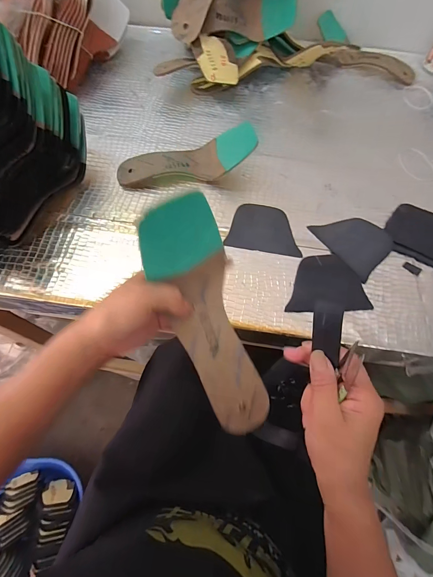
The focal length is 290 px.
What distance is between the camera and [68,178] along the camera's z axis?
0.474 meters

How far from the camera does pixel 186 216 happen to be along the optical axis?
256 mm

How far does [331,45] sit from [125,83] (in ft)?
1.338

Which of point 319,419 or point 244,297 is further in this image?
point 244,297

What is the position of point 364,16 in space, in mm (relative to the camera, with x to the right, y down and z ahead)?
(331, -611, 656)

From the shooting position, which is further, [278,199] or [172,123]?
[172,123]

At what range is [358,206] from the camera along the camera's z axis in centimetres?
48.2

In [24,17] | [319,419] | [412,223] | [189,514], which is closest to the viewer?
[319,419]

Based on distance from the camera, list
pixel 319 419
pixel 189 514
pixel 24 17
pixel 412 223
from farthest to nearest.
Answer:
1. pixel 24 17
2. pixel 412 223
3. pixel 189 514
4. pixel 319 419

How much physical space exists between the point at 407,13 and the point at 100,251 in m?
0.813

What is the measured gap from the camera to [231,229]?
460 millimetres

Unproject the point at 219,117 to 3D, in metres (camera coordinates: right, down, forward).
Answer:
(0.007, -0.327, 0.562)

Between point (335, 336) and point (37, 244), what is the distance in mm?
429

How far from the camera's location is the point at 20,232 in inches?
17.16

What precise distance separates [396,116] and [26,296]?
28.55 inches

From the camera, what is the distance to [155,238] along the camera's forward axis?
0.254 m

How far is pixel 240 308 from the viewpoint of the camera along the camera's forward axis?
40.7 cm

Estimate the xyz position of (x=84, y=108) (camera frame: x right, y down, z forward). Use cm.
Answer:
(-25.6, -34.8, 56.7)

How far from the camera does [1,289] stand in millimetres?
410

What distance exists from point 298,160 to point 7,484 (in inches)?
41.93

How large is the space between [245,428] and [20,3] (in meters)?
0.756

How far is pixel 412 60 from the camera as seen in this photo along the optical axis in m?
0.650
